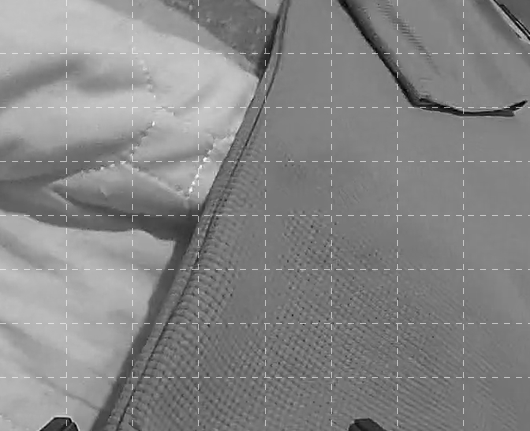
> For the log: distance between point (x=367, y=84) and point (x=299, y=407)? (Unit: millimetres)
202 mm.
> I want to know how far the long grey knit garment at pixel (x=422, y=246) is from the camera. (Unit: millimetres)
270 mm.
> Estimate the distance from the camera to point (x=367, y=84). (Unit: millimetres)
328 mm.
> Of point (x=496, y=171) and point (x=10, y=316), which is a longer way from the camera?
Point (x=496, y=171).
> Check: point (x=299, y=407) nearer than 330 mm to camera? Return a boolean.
True
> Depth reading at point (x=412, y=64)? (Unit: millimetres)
376 mm.
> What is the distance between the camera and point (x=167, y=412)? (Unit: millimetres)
156 mm.
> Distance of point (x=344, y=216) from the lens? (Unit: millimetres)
244 mm.
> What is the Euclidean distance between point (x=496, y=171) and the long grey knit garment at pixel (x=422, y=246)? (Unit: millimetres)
150 mm.
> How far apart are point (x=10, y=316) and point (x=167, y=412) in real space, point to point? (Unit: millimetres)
58 mm.
